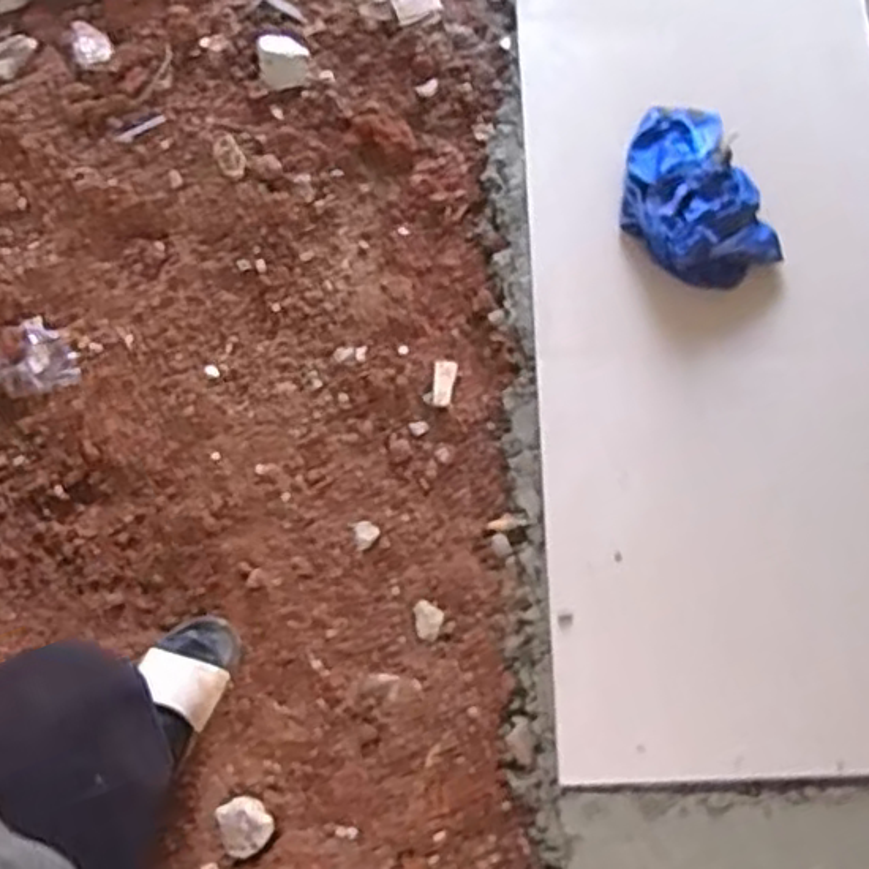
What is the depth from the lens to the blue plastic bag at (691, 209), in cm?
136.9
